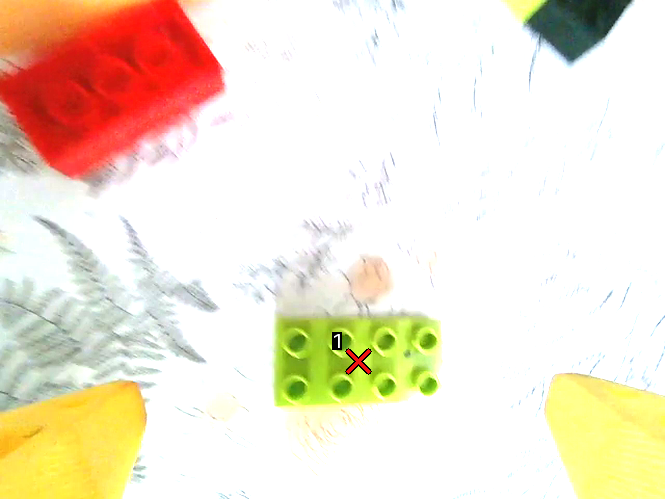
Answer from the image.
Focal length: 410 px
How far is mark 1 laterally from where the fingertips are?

0.006 metres right

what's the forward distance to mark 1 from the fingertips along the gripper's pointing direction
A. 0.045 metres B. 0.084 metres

A

